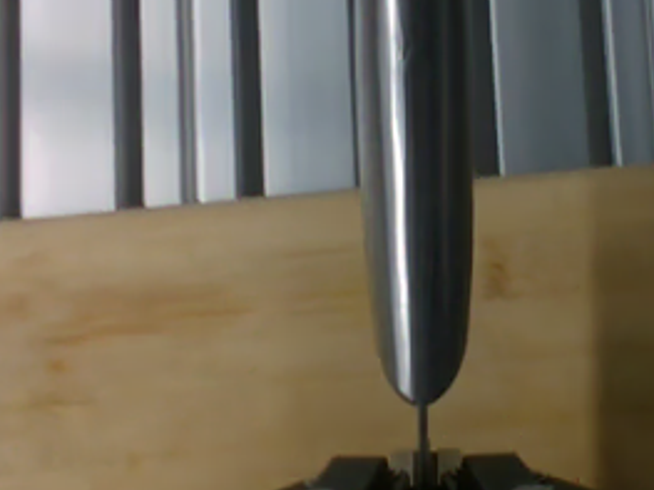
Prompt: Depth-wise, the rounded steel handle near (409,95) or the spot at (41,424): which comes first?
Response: The rounded steel handle near (409,95)

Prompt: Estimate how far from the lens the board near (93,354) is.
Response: 14.1 inches

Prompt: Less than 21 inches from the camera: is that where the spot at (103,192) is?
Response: Yes

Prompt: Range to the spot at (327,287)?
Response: 13.9 inches

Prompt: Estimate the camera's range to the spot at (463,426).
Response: 13.7 inches

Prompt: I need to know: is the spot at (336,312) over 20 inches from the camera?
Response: No

